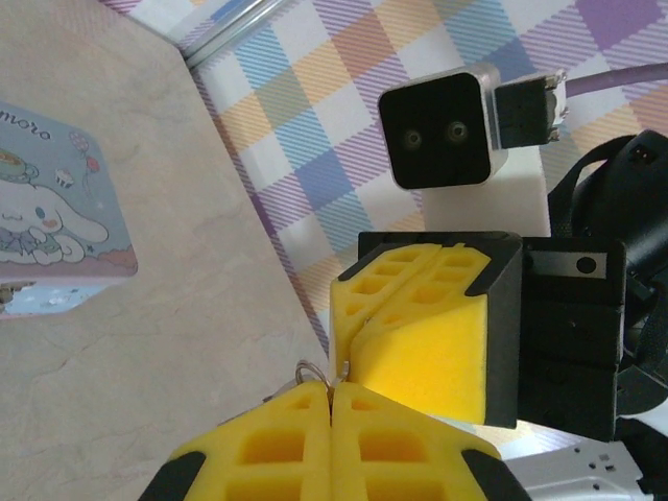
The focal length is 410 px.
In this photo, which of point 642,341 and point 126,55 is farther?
point 126,55

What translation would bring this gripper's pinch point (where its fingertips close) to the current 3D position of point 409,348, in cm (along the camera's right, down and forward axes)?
(1.9, -1.2, 0.7)

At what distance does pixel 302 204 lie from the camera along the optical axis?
795mm

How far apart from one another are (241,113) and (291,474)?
0.83 meters

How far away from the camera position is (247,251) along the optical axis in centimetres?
64.2

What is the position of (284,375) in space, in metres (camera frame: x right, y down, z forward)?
(-0.061, 0.172, 0.573)

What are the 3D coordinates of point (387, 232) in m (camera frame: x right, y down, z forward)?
(0.026, -0.009, 0.180)

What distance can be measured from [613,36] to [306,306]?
0.68 meters

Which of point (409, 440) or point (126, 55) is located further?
point (126, 55)

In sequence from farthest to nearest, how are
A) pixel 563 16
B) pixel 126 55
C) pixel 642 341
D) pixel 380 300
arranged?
pixel 563 16 > pixel 126 55 > pixel 642 341 > pixel 380 300

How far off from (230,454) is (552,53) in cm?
77.9

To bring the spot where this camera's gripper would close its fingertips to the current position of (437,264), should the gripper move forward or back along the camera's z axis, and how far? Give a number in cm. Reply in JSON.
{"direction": "forward", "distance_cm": 3.7}

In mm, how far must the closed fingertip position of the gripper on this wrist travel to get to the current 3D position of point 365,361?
13

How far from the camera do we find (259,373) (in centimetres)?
52.0

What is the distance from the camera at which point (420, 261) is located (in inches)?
5.31

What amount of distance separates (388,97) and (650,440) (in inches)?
17.47

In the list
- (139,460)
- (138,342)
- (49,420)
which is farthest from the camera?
(138,342)

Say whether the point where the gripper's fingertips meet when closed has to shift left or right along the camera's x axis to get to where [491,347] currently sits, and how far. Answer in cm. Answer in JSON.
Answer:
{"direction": "right", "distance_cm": 4.2}

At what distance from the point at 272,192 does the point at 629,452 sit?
0.66 metres

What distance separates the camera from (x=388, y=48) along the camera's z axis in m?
0.73

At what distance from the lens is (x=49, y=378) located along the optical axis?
29.1 centimetres

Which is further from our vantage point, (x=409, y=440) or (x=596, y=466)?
(x=596, y=466)

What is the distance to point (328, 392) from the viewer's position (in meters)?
0.09

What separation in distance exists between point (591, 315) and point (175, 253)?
1.433 ft

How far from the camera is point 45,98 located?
40.8 centimetres

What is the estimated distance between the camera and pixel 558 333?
14.3 cm

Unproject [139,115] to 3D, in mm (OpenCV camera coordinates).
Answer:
(-252, -183, 544)
